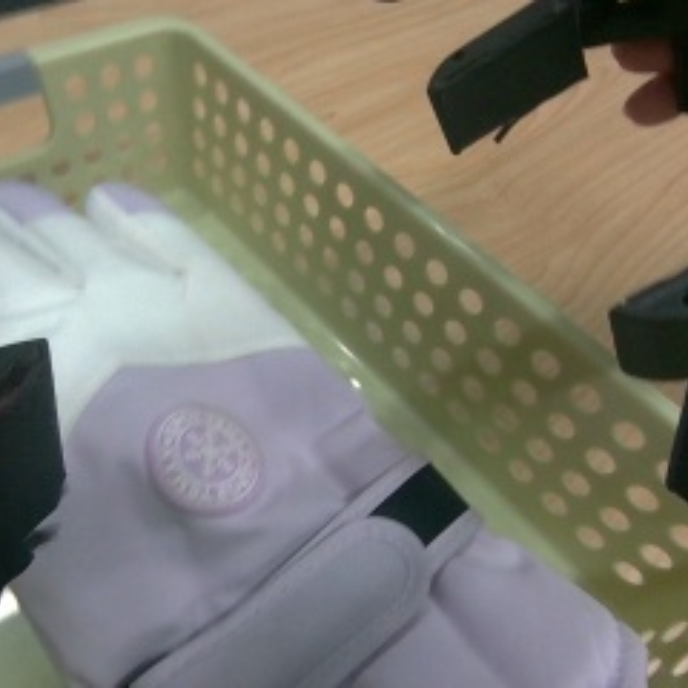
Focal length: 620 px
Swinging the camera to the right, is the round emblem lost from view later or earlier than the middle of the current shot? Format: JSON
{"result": "earlier"}
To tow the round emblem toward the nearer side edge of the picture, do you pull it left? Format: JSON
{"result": "yes"}
